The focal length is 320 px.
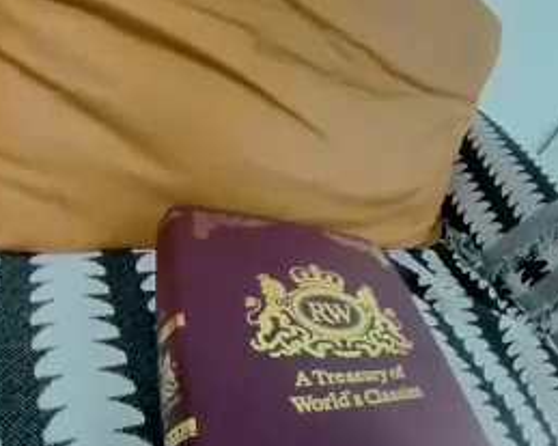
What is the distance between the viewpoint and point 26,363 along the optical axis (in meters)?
0.136

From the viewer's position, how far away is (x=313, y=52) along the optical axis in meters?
0.242

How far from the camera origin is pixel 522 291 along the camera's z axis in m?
0.367

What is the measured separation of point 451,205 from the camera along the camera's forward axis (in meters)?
0.457

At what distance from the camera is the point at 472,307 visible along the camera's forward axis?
0.295 metres

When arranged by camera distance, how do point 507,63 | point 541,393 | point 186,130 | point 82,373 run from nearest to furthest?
point 82,373 → point 186,130 → point 541,393 → point 507,63

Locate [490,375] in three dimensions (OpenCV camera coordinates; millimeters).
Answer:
(204, 135, 247)

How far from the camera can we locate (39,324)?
0.156m

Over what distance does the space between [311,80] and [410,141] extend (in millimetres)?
133

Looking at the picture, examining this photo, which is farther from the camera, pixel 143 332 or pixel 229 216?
pixel 229 216

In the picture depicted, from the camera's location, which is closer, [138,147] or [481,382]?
[138,147]

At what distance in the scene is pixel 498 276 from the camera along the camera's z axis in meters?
0.392

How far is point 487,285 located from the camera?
1.141 feet

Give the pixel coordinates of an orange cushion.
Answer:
(220, 26)

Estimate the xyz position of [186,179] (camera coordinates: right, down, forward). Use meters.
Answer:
(-0.057, -0.028, 0.213)

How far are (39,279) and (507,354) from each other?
1.376ft

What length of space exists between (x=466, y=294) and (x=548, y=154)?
1.037 m

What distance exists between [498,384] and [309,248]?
23.4cm
